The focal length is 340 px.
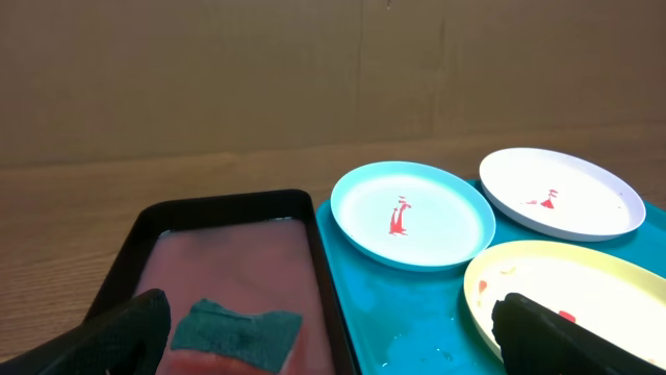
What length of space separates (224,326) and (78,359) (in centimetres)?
20.2

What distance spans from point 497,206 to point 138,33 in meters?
0.556

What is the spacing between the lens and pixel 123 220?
1.391 feet

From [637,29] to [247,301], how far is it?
33.02 inches

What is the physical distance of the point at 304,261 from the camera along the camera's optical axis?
1.138 feet

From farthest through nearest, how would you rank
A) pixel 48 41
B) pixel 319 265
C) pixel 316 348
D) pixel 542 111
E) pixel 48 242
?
pixel 542 111, pixel 48 41, pixel 48 242, pixel 319 265, pixel 316 348

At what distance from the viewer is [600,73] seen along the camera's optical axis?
670 millimetres

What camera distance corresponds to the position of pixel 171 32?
50.4cm

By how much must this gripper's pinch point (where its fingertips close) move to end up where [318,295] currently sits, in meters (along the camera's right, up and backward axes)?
(-0.013, -0.064, -0.214)

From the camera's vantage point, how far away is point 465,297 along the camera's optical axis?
28.1 cm

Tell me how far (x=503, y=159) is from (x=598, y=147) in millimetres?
265

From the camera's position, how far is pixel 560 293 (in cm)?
30.2

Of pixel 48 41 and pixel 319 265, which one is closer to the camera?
pixel 319 265

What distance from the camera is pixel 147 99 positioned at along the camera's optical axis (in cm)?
54.4

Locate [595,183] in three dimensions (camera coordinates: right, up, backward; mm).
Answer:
(353, 6, -451)

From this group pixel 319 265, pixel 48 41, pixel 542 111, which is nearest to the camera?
pixel 319 265

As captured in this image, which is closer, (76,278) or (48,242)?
(76,278)

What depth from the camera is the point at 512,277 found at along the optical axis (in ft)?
1.052

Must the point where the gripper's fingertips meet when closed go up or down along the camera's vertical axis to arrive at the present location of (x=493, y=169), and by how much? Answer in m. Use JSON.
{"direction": "up", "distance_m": 0.060}

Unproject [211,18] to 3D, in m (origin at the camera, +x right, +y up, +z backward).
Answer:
(-0.184, 0.255, -0.505)

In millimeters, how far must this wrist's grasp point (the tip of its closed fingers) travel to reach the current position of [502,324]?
48

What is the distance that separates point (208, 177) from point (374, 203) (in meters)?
0.266

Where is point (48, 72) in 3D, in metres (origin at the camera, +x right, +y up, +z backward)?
(-0.428, 0.173, -0.500)

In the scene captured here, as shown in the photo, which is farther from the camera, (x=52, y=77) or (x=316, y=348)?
(x=52, y=77)

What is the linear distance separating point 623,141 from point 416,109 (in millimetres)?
398

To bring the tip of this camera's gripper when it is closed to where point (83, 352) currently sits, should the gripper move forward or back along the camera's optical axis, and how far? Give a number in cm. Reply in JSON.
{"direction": "back", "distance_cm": 3.1}

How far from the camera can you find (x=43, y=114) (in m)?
0.526
